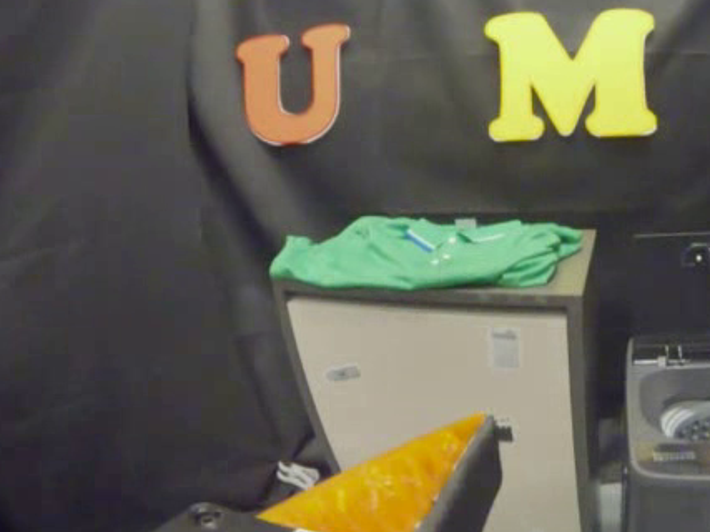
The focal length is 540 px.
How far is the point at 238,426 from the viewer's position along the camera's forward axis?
147.6cm

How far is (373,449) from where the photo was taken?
0.759 meters

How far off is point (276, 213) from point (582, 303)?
96.1 centimetres

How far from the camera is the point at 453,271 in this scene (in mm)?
608

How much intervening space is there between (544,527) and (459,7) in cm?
114.4

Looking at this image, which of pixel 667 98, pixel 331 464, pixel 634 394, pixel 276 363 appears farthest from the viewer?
pixel 276 363

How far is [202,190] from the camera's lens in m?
1.382

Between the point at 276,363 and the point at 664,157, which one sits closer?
the point at 664,157

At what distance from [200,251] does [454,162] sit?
704mm

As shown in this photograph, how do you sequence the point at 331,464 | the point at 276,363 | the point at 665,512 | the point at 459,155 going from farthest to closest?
the point at 276,363, the point at 459,155, the point at 331,464, the point at 665,512

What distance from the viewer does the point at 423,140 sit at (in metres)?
1.181

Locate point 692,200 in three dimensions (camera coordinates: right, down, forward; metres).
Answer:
(0.721, -0.165, 1.005)

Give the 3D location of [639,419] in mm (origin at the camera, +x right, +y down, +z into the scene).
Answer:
(376, 259, 664)

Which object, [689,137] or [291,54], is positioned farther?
[291,54]

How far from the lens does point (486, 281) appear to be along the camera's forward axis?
591 mm

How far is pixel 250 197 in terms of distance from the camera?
4.474 feet

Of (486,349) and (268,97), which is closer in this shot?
(486,349)

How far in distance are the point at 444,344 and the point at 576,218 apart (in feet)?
2.151

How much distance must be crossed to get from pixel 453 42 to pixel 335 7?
12.61 inches

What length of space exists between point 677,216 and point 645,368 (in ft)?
1.629

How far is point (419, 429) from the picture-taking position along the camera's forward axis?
0.705 m

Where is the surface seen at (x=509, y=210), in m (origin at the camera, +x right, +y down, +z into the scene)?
(0.340, -0.141, 1.164)

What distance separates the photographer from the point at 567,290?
55.0 centimetres
